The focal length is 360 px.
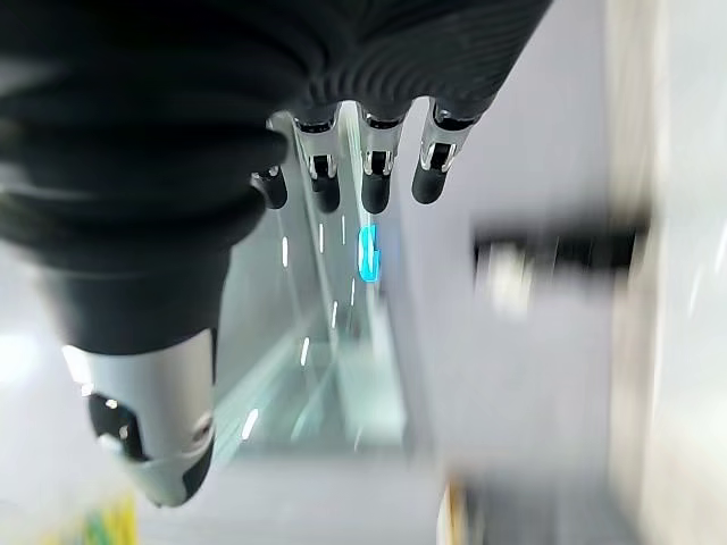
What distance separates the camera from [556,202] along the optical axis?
17.92 inches

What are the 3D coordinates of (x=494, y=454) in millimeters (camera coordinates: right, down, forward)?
(243, 270, 591)

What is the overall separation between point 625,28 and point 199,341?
54.3 centimetres

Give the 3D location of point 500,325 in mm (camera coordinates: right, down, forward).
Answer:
(223, 50, 519)

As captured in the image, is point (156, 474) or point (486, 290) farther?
point (486, 290)

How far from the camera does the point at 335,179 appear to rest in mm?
175

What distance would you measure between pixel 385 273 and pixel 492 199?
17.5cm

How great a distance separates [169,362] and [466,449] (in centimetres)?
63.0

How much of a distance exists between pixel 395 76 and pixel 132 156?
0.062 metres

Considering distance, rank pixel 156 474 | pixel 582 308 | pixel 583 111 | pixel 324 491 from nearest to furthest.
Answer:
pixel 156 474 < pixel 583 111 < pixel 582 308 < pixel 324 491

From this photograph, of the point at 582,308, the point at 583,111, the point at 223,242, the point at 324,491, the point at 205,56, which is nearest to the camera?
the point at 205,56

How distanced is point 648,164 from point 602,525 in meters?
0.565

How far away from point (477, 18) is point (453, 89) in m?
0.024

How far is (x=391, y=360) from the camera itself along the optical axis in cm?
57.8

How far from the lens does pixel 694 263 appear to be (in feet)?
1.118

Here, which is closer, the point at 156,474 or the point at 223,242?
the point at 223,242

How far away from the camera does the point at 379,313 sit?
55.8 centimetres

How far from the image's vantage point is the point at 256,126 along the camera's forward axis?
0.201 feet

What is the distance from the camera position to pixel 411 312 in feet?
1.792

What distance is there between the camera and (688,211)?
33.4cm

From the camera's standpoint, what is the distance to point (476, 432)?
585 mm

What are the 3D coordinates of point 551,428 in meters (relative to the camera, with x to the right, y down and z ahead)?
(0.314, 0.212, 0.551)

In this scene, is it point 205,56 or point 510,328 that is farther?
point 510,328
